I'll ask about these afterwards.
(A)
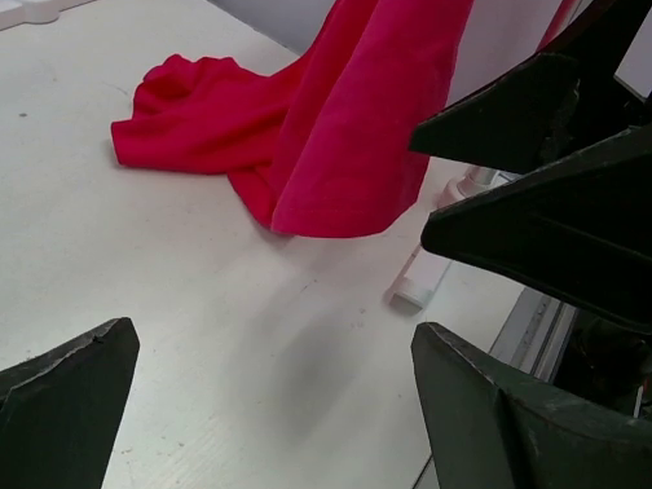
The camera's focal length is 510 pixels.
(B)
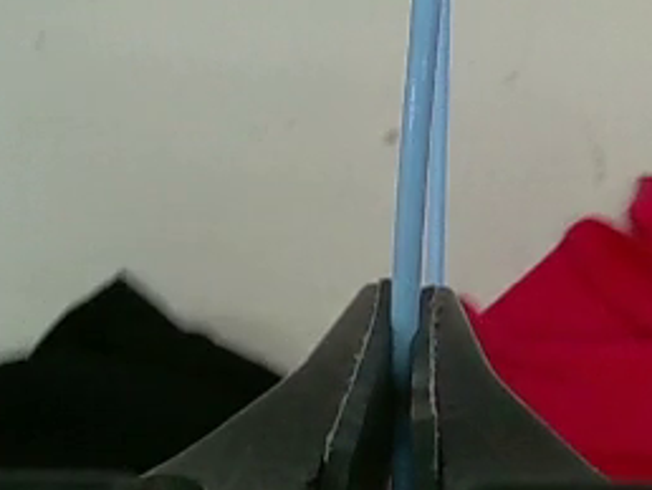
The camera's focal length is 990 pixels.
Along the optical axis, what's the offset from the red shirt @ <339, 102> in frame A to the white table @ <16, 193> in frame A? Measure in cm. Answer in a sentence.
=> The white table @ <16, 193> in frame A sits deeper in the scene than the red shirt @ <339, 102> in frame A, by 14.8 centimeters.
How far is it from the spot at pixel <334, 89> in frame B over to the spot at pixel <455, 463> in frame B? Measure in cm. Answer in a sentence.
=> The 3D distance between the spot at pixel <334, 89> in frame B and the spot at pixel <455, 463> in frame B comes to 46.3 centimeters.
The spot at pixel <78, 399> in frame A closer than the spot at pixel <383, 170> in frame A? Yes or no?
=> Yes.
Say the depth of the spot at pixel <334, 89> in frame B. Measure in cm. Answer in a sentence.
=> The z-distance from the camera to the spot at pixel <334, 89> in frame B is 53.3 centimeters.
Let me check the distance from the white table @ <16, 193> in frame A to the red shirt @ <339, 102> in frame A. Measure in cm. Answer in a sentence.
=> Measured point to point, the white table @ <16, 193> in frame A and the red shirt @ <339, 102> in frame A are 30.8 centimeters apart.
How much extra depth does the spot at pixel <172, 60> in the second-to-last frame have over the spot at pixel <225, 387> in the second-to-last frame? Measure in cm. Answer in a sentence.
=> With the spot at pixel <225, 387> in the second-to-last frame set to zero depth, the spot at pixel <172, 60> in the second-to-last frame sits at 23.4 centimeters.
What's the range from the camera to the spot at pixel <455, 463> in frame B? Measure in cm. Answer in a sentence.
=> As far as I can tell, the spot at pixel <455, 463> in frame B is 8.2 centimeters from the camera.
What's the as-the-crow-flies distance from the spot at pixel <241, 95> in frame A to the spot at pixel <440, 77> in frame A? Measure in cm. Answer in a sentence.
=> Going straight from the spot at pixel <241, 95> in frame A to the spot at pixel <440, 77> in frame A covers 36.3 centimeters.
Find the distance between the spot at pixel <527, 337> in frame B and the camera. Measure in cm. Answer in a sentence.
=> The spot at pixel <527, 337> in frame B appears at a camera distance of 46.0 centimeters.
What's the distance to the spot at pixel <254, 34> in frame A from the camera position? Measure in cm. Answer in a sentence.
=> Seen from the camera, the spot at pixel <254, 34> in frame A lies at a depth of 75.4 centimeters.
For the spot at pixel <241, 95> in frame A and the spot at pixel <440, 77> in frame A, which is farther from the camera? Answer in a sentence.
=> Of the spot at pixel <241, 95> in frame A and the spot at pixel <440, 77> in frame A, the one sitting further away is the spot at pixel <241, 95> in frame A.
